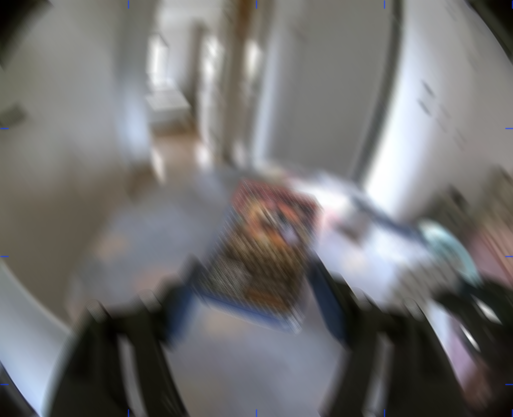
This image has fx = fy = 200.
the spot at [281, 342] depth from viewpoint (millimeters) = 171
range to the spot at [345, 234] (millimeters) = 315
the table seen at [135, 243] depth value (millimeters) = 233
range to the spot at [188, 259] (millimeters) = 234
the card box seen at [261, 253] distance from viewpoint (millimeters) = 113
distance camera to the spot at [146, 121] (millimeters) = 1723
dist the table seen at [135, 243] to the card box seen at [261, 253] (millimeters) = 210
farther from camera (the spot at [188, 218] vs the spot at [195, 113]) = spot at [195, 113]
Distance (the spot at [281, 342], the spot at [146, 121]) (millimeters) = 2263
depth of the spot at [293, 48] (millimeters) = 763
